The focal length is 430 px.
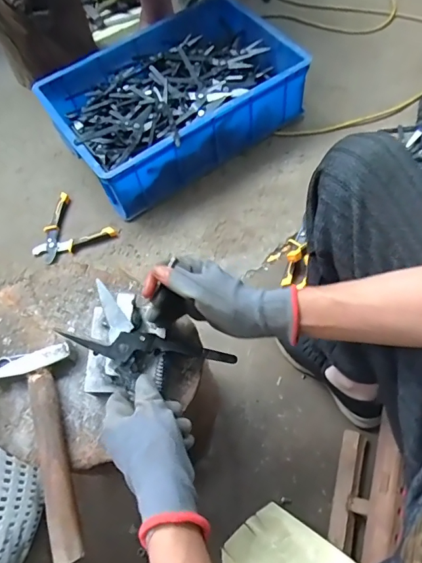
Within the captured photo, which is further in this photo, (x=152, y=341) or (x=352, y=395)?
(x=352, y=395)

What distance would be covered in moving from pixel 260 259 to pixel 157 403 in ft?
1.741

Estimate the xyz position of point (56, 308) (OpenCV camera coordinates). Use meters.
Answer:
(-0.186, 0.033, 0.526)

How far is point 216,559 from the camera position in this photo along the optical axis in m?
0.656

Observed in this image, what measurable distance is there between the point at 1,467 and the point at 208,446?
32.6cm

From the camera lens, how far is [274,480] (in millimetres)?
701

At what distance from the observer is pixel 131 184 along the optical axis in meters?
0.881

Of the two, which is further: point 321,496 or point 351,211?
point 321,496

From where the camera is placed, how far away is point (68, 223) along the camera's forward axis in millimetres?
966

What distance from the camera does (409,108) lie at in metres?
0.996

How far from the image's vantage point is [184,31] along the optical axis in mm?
1052

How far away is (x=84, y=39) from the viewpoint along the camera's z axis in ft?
3.661

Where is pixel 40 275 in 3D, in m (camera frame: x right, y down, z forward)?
(-0.212, -0.007, 0.545)

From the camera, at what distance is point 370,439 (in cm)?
70.4

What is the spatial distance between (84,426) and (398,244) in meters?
0.368

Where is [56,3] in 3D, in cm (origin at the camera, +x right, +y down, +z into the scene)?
(-34.6, -62.4, 98.9)

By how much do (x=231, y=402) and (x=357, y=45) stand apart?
990 millimetres

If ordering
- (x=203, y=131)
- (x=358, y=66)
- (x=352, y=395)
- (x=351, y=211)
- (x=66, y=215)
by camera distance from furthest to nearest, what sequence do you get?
(x=358, y=66) → (x=66, y=215) → (x=203, y=131) → (x=352, y=395) → (x=351, y=211)

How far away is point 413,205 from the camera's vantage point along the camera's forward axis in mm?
391

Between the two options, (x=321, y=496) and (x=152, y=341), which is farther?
(x=321, y=496)

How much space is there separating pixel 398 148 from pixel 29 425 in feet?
1.529

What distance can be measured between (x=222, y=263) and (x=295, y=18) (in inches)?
30.91

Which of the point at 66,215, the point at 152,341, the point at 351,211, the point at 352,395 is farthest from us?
the point at 66,215
